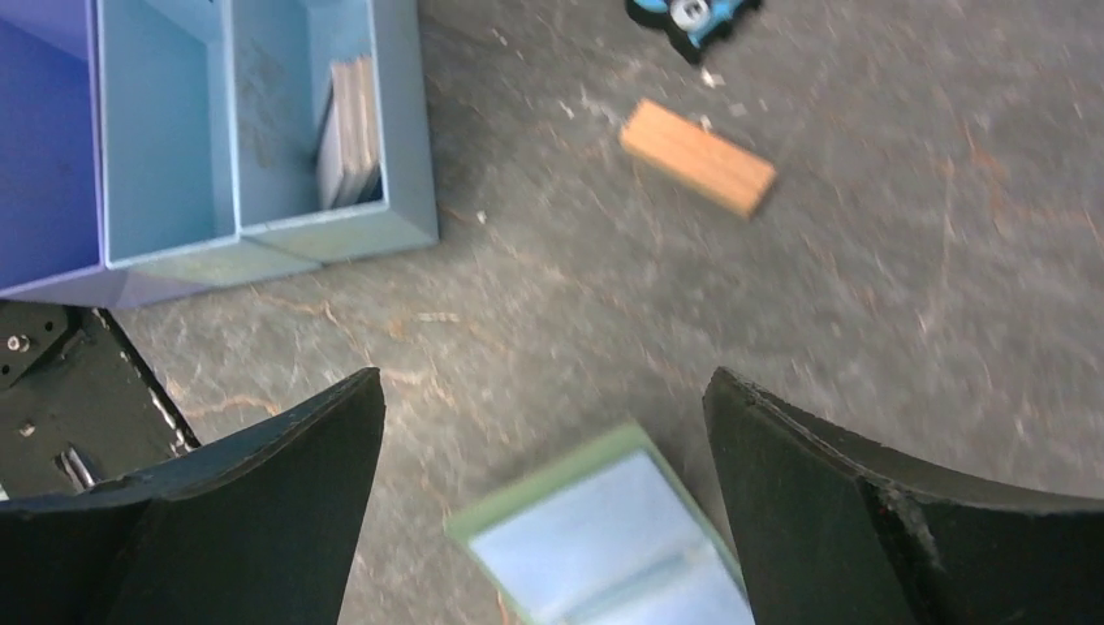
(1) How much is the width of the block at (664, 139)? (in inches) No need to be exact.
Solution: around 1 in
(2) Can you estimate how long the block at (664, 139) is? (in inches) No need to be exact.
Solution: around 3 in
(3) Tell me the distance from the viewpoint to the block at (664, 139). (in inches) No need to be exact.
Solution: around 11 in
